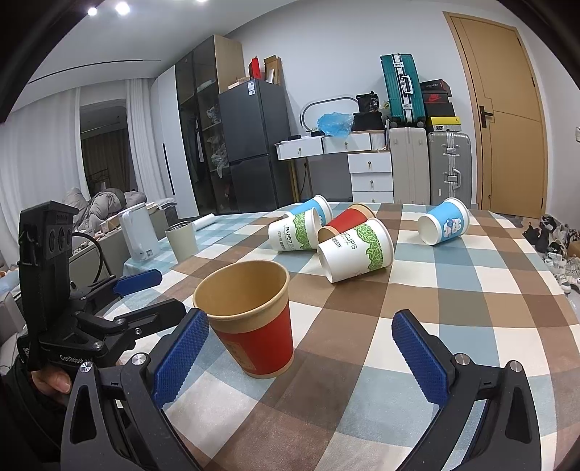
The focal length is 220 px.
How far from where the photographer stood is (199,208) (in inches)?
109.86

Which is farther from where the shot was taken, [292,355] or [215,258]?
[215,258]

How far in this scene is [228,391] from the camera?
155 mm

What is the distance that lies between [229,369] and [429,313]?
0.208 meters

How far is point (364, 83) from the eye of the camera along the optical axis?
5.383 ft

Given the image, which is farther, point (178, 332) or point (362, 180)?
point (362, 180)

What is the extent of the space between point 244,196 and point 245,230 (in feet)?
5.884

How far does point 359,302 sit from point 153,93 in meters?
4.077

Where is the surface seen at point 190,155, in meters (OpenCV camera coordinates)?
(-1.422, -1.230, 2.458)

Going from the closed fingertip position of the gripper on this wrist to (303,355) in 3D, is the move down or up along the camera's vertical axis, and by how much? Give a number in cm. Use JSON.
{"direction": "down", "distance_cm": 5.9}

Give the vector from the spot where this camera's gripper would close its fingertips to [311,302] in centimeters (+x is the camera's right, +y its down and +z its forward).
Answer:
(1.3, 2.5, 12.9)

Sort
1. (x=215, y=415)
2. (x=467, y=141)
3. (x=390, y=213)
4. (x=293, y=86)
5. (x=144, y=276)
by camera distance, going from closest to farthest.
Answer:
(x=215, y=415) → (x=144, y=276) → (x=390, y=213) → (x=467, y=141) → (x=293, y=86)

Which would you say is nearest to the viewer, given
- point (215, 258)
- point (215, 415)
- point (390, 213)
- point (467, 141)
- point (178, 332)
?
point (178, 332)

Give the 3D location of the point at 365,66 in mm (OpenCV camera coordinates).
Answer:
(642, -1793, 1548)

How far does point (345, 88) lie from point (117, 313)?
7.833ft

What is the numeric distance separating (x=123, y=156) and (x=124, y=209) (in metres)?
2.759

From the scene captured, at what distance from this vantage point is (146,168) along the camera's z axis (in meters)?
2.601

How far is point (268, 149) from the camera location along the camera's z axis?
191.2cm

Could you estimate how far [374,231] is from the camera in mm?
263

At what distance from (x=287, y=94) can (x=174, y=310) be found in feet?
8.488

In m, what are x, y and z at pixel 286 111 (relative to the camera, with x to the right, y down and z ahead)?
(-0.141, -1.527, 2.100)

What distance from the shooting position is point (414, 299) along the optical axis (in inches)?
8.91

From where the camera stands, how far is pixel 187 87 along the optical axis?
2.017 meters

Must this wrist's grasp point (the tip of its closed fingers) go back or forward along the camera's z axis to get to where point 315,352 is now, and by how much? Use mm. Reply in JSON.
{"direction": "forward", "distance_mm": 59}

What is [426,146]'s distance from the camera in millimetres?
1340

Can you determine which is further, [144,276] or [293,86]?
[293,86]

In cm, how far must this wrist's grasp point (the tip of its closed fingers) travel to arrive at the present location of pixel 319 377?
7.7
